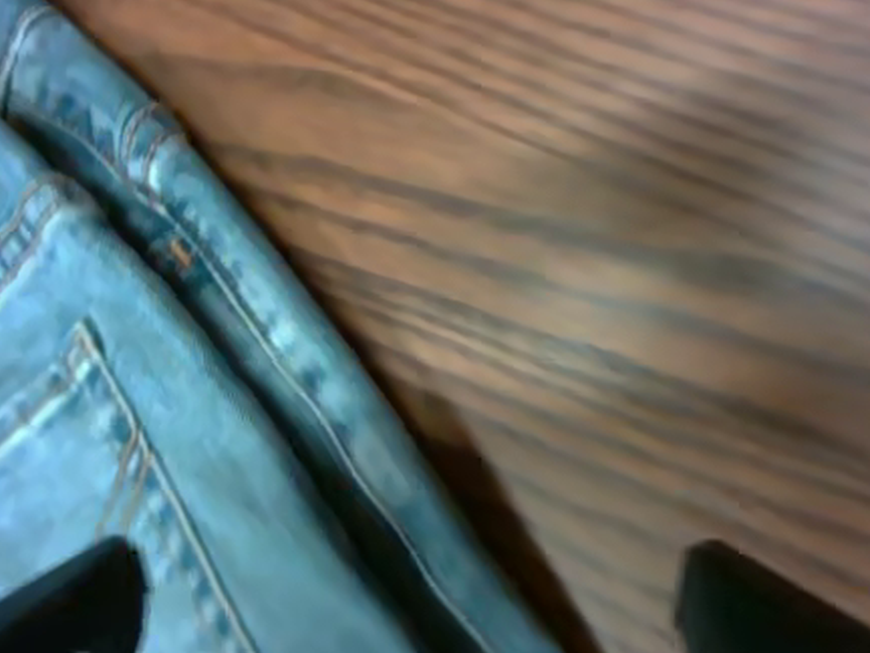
[INFO] the light blue denim jeans at (17, 51) relative offset (hand frame): left: 10.0 centimeters, up: 6.8 centimeters, forward: 10.6 centimeters
